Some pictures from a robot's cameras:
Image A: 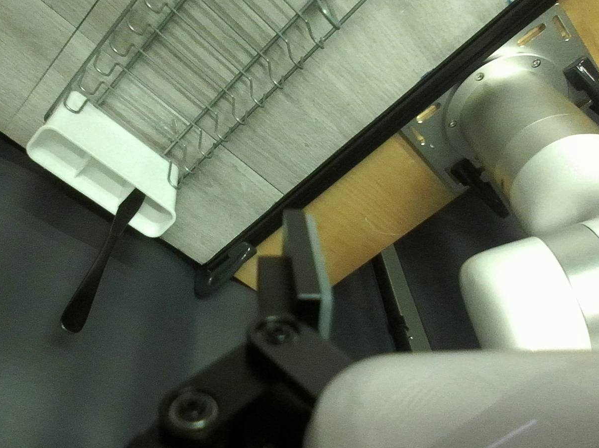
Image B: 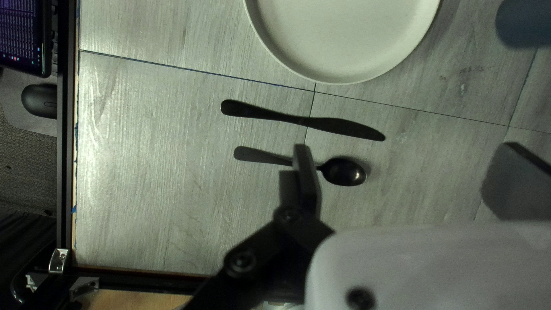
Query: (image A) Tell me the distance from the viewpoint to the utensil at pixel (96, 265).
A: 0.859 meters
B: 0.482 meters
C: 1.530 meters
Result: B: 0.482 meters
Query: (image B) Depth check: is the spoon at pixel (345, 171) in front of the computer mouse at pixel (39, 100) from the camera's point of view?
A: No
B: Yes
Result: B: Yes
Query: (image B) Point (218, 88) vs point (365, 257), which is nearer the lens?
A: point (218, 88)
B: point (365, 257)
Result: B: point (365, 257)
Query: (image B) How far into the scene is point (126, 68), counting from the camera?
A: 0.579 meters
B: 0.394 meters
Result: B: 0.394 meters
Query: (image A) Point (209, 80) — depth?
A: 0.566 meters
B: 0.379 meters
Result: A: 0.566 meters
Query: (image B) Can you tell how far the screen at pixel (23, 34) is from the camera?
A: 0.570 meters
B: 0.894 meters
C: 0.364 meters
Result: C: 0.364 meters
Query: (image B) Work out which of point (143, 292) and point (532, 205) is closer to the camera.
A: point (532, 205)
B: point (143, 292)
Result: A: point (532, 205)
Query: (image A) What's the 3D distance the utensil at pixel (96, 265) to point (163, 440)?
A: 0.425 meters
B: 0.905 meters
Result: A: 0.425 meters
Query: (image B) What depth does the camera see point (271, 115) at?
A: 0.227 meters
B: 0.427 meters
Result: B: 0.427 meters
